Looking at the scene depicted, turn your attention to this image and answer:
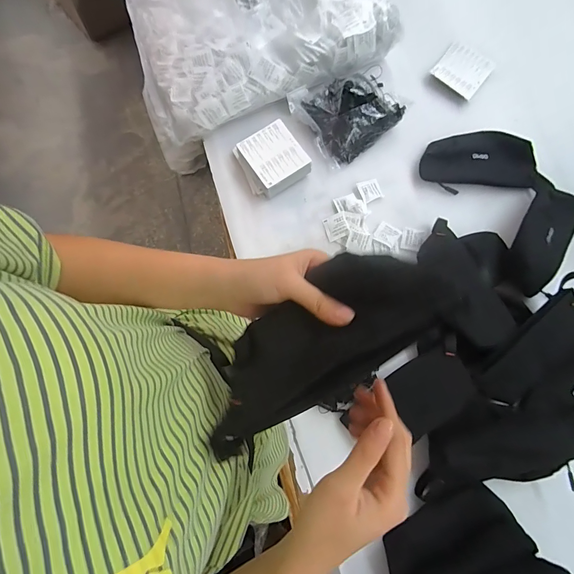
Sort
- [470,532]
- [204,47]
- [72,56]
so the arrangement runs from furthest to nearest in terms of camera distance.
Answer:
[72,56] → [204,47] → [470,532]

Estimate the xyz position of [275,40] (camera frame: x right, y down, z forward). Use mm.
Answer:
(-19, -421, 597)

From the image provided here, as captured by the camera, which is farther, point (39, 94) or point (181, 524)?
point (39, 94)

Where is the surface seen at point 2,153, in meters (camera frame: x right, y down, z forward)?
(-1.372, -0.641, 1.679)

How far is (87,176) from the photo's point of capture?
148.5cm

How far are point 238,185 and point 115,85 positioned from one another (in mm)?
1407

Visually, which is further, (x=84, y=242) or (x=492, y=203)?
(x=492, y=203)

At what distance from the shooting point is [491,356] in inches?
19.42

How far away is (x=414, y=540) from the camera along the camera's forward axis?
47.4cm

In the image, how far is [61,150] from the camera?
63.56 inches

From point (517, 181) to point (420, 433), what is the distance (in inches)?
17.83

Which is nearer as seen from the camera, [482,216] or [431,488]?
[431,488]

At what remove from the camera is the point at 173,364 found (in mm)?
292

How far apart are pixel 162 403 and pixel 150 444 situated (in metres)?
0.033

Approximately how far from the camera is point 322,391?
246mm

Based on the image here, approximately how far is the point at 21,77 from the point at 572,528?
8.208ft

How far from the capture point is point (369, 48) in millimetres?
622

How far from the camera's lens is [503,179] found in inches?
23.67

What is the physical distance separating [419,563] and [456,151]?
2.053 ft

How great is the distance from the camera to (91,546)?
182 mm

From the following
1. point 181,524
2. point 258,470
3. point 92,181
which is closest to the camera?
point 181,524

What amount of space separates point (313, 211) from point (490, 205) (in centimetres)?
30.7

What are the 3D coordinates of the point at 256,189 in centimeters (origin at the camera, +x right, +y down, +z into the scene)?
(-5.4, -17.4, 62.1)
